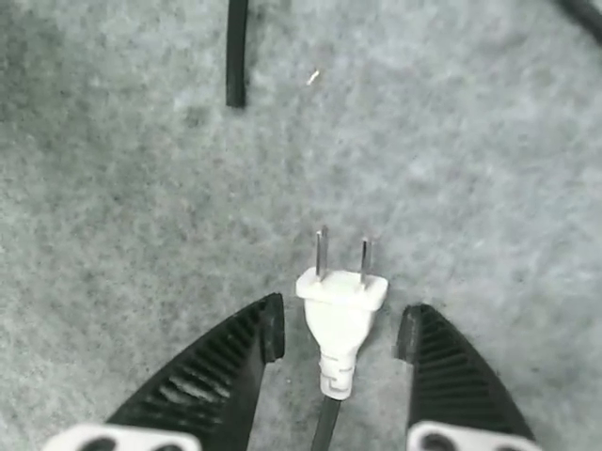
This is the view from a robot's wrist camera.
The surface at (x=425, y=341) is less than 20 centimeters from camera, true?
yep
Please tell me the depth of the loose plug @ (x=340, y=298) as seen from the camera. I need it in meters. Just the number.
0.125
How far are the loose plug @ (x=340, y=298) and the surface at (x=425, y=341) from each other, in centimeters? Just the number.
3.0
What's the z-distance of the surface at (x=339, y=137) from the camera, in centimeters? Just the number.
11.7
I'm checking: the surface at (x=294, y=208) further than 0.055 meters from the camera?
yep
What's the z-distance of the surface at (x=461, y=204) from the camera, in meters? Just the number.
0.113
